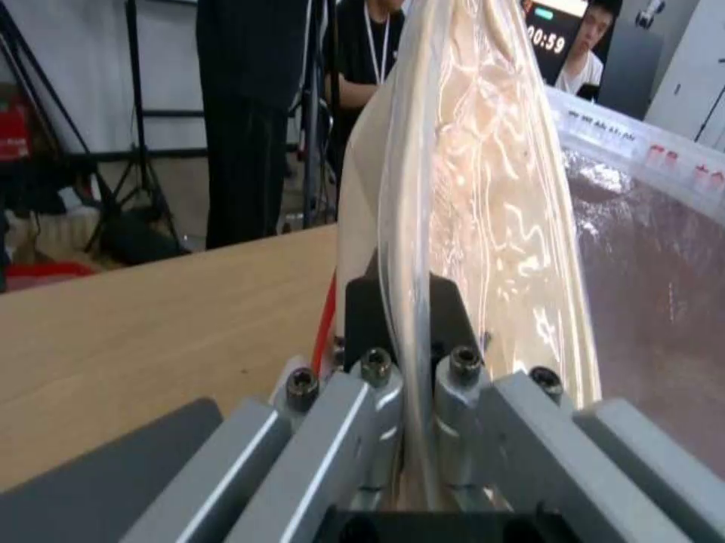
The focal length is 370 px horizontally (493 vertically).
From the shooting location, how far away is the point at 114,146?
94.68 inches

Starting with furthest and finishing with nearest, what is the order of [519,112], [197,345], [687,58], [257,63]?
[687,58] → [257,63] → [197,345] → [519,112]

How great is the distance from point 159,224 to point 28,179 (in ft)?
1.792

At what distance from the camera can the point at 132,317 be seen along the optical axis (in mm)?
485

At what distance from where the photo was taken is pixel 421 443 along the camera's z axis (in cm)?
10.5

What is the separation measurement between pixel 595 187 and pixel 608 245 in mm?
35

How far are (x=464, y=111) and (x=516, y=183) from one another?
0.038m

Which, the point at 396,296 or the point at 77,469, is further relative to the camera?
the point at 77,469

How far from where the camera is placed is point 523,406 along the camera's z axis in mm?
79

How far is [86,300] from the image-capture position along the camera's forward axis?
48.6 cm

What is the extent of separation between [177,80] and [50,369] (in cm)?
235.0

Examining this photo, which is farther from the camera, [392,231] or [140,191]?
[140,191]

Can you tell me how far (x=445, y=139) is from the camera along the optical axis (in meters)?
0.182

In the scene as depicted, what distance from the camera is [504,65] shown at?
0.619 feet

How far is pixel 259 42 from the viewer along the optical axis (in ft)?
2.738

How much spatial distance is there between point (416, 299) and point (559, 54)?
3.885ft

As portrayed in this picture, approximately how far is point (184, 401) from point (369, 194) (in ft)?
1.169

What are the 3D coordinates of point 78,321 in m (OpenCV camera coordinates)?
(-0.354, 0.047, 0.461)

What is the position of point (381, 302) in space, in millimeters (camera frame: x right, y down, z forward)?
(7, 8, 126)

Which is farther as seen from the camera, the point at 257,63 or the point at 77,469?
the point at 257,63

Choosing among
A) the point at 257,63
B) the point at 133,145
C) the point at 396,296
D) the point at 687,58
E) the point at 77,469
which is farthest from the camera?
the point at 687,58

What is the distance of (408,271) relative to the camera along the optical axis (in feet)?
0.384

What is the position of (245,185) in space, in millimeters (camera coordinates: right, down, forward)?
(-300, -170, 961)
